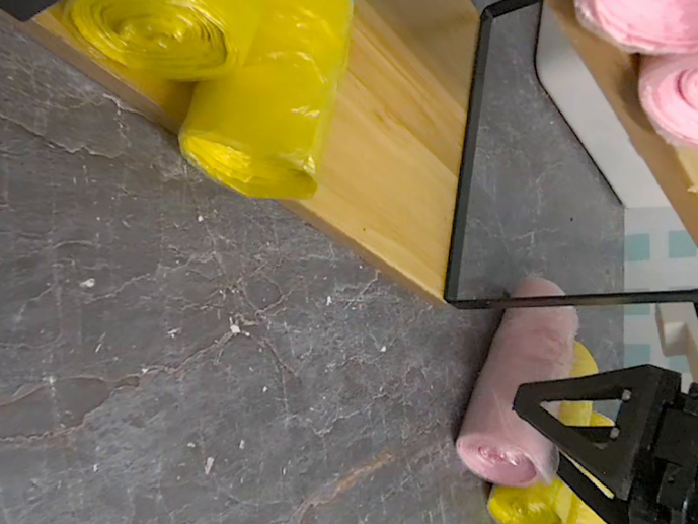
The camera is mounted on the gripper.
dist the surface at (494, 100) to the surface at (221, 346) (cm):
30.3
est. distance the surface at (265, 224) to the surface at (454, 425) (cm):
19.2
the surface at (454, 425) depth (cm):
42.8
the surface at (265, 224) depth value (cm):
31.4
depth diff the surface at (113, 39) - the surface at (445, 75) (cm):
-20.0
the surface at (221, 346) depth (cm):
28.9
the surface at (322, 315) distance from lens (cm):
34.0
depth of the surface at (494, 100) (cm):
50.1
